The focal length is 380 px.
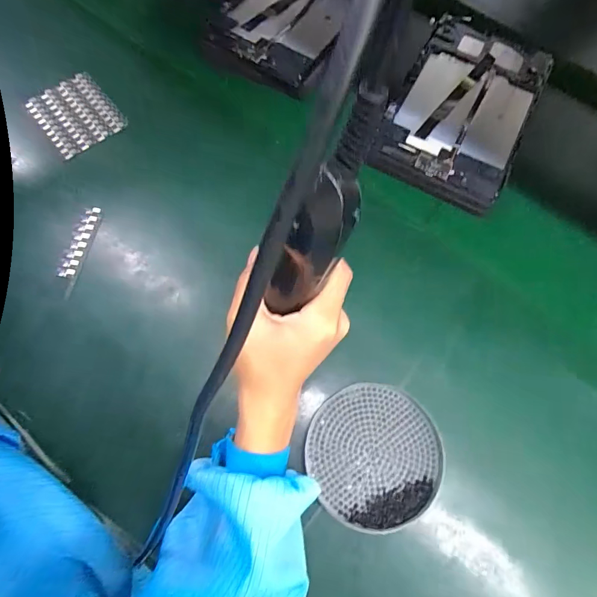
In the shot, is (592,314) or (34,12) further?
(34,12)

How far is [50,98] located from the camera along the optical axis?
1.401 ft

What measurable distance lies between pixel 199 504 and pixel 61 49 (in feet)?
1.96

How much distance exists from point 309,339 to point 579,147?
1.821 feet

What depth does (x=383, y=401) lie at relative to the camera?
339 millimetres

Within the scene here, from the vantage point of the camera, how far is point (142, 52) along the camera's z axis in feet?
1.61

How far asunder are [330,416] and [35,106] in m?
0.46

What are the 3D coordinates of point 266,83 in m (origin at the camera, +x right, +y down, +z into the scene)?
(-0.038, -0.256, 0.456)

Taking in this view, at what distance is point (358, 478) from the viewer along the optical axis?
32.2cm

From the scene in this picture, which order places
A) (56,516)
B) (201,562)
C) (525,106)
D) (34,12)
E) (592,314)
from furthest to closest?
(34,12)
(525,106)
(592,314)
(56,516)
(201,562)

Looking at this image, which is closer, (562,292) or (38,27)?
(562,292)

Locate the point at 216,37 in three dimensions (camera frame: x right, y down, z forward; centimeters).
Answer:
(-9.6, -30.9, 45.3)

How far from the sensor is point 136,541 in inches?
12.23

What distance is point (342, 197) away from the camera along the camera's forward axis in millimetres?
163

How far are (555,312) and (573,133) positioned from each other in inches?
11.62

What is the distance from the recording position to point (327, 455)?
32.7cm

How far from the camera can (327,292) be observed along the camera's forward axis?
0.23m

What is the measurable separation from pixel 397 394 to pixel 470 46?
1.461 ft

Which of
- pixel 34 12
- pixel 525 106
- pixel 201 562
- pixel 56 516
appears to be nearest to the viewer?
pixel 201 562

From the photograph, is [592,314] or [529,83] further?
[529,83]

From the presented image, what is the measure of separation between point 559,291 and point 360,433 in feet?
0.85

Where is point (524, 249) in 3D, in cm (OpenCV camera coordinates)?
(24.0, -5.2, 40.7)

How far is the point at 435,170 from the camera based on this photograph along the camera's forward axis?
403mm
